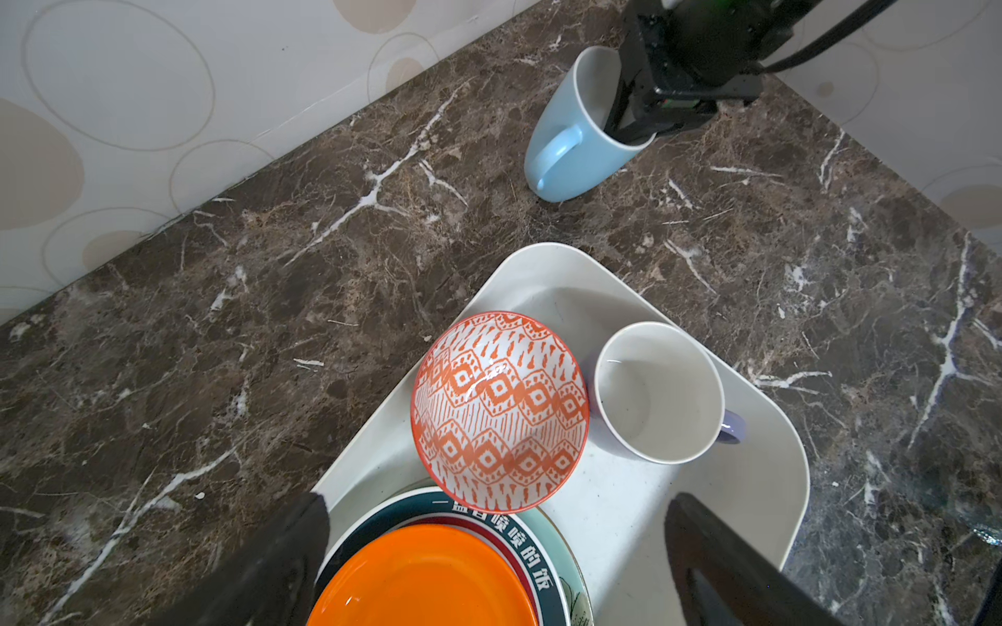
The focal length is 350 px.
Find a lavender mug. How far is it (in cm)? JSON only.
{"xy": [655, 389], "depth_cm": 30.1}
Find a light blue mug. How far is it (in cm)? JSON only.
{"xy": [572, 155], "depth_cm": 28.6}
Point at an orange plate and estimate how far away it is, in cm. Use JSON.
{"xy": [426, 575], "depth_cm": 23.1}
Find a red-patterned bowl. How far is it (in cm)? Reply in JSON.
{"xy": [499, 400], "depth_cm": 27.1}
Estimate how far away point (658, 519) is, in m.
0.291
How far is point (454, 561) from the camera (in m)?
0.232
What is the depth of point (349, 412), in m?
0.299
